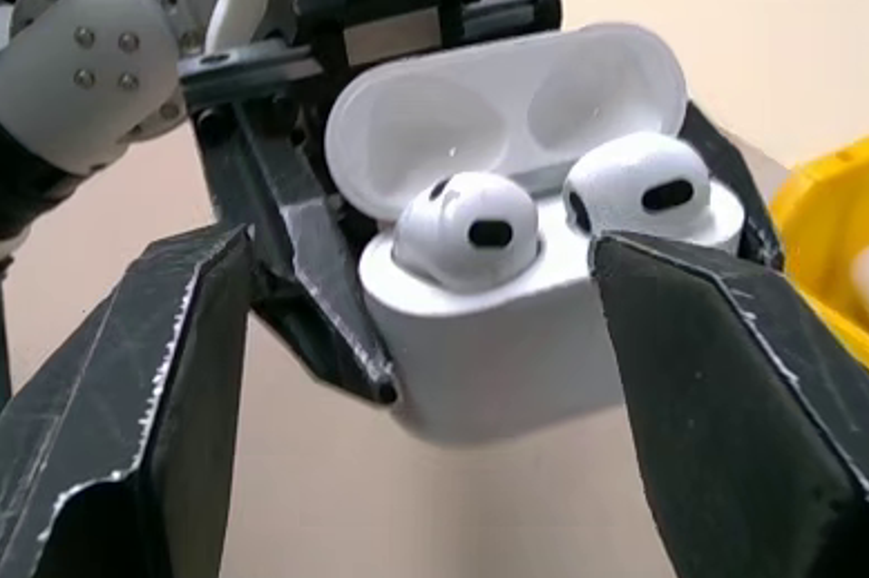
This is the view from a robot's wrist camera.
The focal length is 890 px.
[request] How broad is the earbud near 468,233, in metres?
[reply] About 0.018 m.
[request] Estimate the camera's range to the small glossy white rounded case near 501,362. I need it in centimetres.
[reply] About 11.4 cm.
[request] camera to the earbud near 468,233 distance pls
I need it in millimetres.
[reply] 106 mm or so.
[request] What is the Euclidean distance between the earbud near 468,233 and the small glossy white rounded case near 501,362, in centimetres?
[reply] Looks like 1.9 cm.
